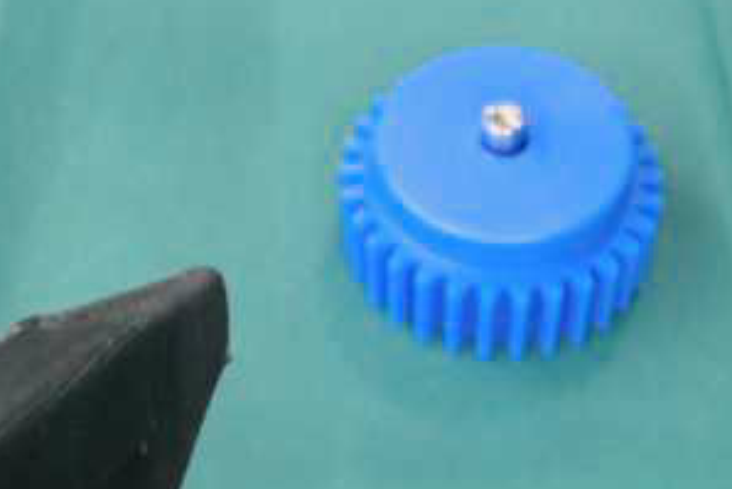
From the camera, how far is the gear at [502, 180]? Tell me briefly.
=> The gear at [502, 180] is at a depth of 42.5 cm.
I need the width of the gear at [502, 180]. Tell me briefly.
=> Edge to edge, the gear at [502, 180] spans 8.8 cm.
